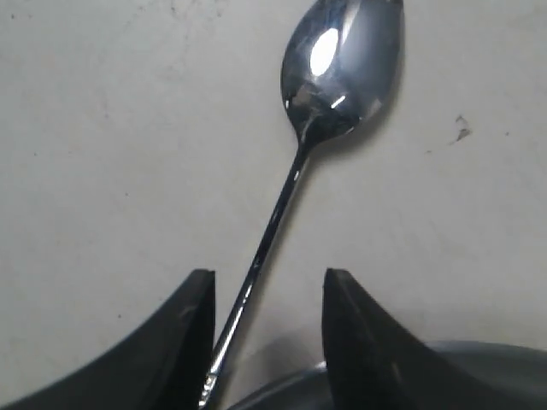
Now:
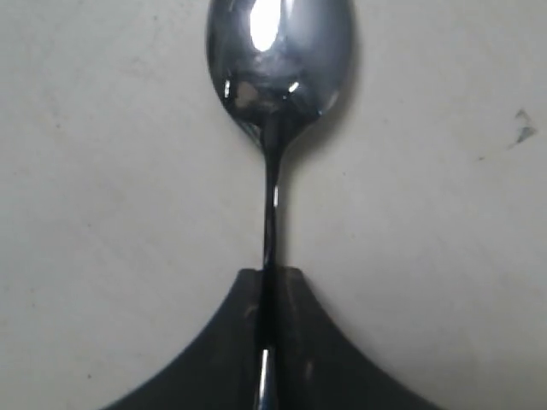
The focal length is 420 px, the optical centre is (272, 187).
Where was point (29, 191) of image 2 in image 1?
[80, 167]
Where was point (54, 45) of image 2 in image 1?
[106, 55]
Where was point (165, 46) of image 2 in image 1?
[192, 58]
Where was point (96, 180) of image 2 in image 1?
[133, 160]
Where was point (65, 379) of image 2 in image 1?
[100, 319]
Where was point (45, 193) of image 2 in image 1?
[93, 169]
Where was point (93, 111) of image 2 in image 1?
[134, 106]
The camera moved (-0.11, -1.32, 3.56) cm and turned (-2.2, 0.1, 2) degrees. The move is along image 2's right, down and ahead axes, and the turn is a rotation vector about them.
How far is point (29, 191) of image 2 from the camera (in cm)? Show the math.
Match in image 1: (80, 167)
Lens distortion: small
Corrected for the turn = (80, 167) rotated by (2.2, -0.1, -2) degrees = (78, 158)
Parallax in x = 78 - 29 = 49 px
Pixels from centre = 78 - 272 = -194 px
Depth = (focal length * move right - pixels from centre * move ahead) / parallax = (420 * (-0.11) - (-194) * 3.56) / 49 = (-46.2 - (-690.64)) / 49 = 644.44 / 49 = 13.2 cm
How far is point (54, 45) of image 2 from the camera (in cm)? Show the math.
Match in image 1: (106, 55)
Lens distortion: small
Corrected for the turn = (106, 55) rotated by (2.2, -0.1, -2) degrees = (98, 43)
Parallax in x = 98 - 54 = 44 px
Pixels from centre = 98 - 272 = -174 px
Depth = (focal length * move right - pixels from centre * move ahead) / parallax = (420 * (-0.11) - (-174) * 3.56) / 44 = (-46.2 - (-619.44)) / 44 = 573.24 / 44 = 13.0 cm
